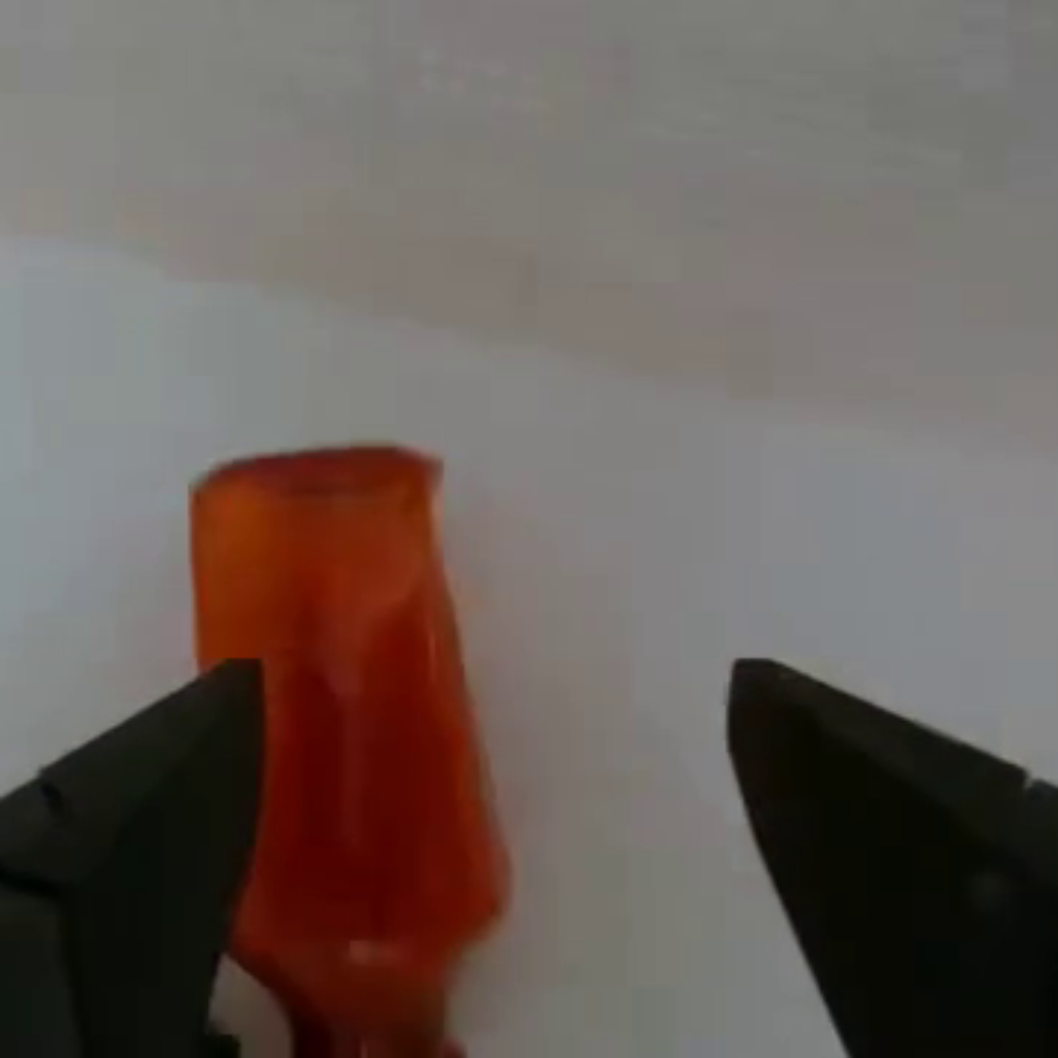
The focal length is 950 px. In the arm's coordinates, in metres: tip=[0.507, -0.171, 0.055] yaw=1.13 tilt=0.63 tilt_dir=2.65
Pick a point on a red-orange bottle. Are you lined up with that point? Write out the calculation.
Red-orange bottle: at (336, 721)
Going straight down, the gripper lands at: (471, 711)
Offset right in the picture ~ -0.019 m
Offset up in the picture ~ -0.002 m
Picture right, in the arm's axes = (cos(yaw), sin(yaw)) = (cos(1.13), sin(1.13)) = (0.427, 0.904)
Picture up, in the arm's axes = (-sin(yaw), cos(yaw)) = (-0.904, 0.427)
Move = offset right * picture right + offset up * picture up = -0.019 * (0.427, 0.904) + (-0.002) * (-0.904, 0.427) = (-0.006, -0.018) m
Goal = tip + move = (0.507, -0.171) + (-0.006, -0.018) = (0.501, -0.189) m
Length of the move = sqrt((-0.006)**2 + (-0.018)**2) = 0.019 m
Lined up (within 0.02 m)? 0.019 < 0.02, so yes
